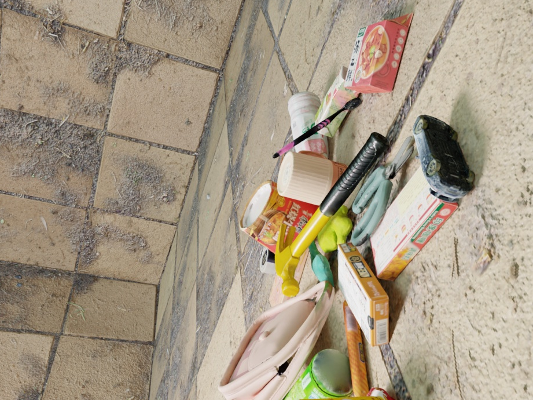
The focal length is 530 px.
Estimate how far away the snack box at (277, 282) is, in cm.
106.7
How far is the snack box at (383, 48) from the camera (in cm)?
86.3
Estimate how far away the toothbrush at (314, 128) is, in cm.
92.0
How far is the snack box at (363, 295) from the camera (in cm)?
73.2
